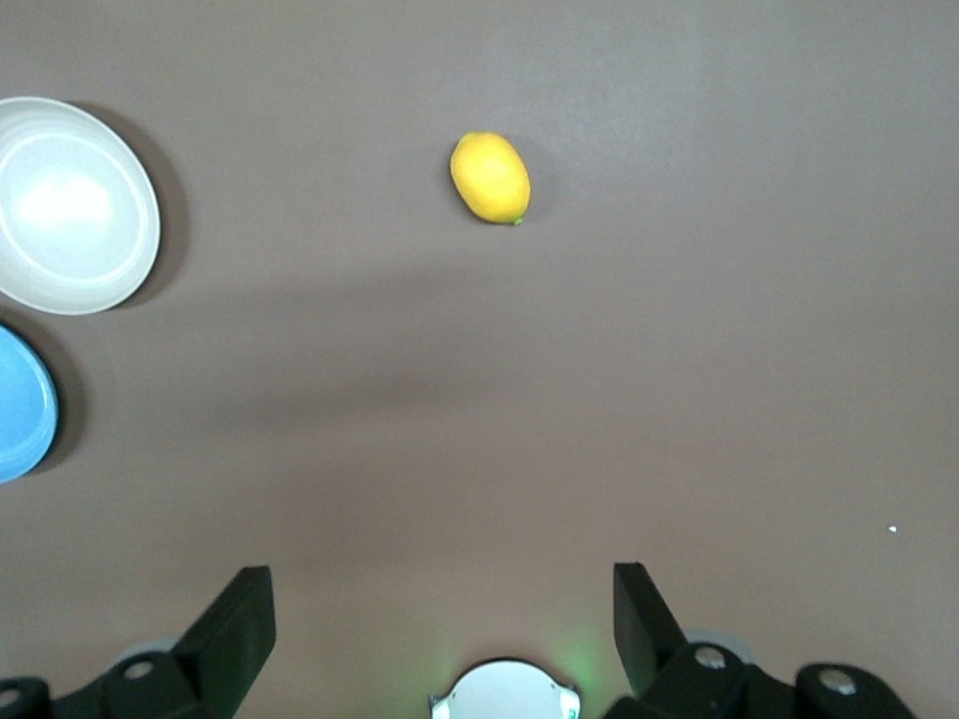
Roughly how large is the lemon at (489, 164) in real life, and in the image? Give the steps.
Physical span ≈ 7.7 cm
Opposite edges: (489, 132), (489, 220)
Apparent span = 220 - 132 = 88 px
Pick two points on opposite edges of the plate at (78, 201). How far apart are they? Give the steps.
Physical span ≈ 19.6 cm
Opposite edges: (80, 110), (80, 313)
Apparent span = 313 - 110 = 203 px
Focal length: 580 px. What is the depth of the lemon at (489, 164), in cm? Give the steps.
Depth = focal length * physical span / apparent span = 580 * 7.7 / 88 = 50.8 cm
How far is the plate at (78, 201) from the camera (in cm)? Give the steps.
Depth = focal length * physical span / apparent span = 580 * 19.6 / 203 = 56.0 cm
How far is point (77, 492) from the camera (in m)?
0.66
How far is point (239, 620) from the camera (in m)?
0.13
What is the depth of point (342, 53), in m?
0.54
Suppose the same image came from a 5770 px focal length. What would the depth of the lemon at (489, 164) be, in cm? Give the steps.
Depth = focal length * physical span / apparent span = 5770 * 7.7 / 88 = 504.9 cm
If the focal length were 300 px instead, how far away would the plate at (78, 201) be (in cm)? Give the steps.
Depth = focal length * physical span / apparent span = 300 * 19.6 / 203 = 29.0 cm
